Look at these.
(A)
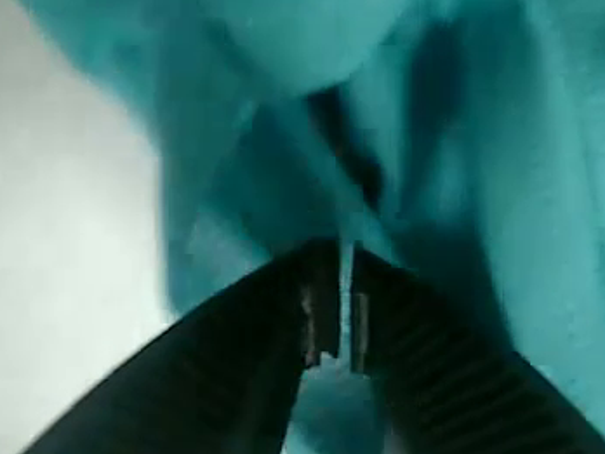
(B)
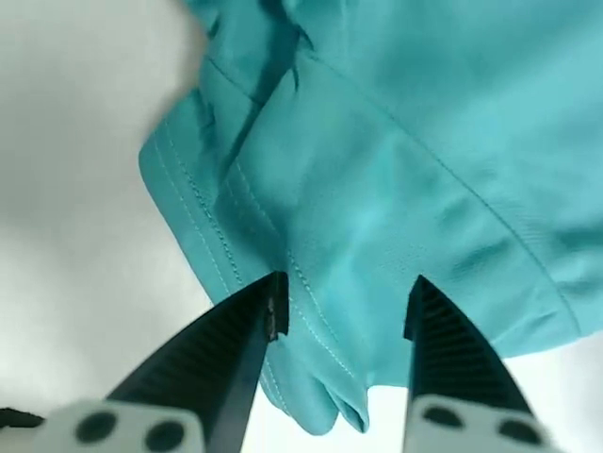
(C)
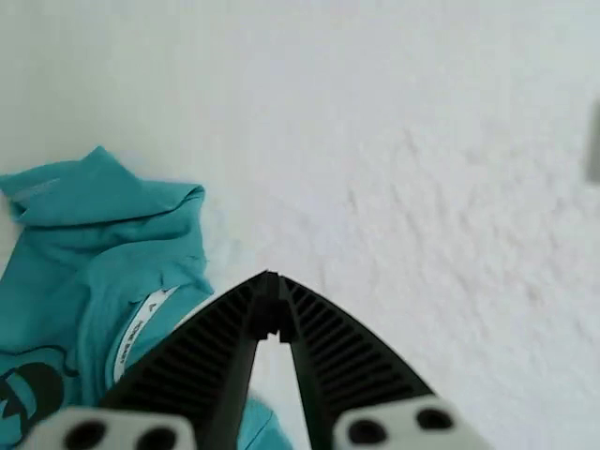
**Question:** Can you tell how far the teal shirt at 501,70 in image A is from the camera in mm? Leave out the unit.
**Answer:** 125

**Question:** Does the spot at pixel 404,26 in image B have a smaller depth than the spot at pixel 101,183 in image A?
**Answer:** Yes

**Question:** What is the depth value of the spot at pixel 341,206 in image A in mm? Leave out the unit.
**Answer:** 141

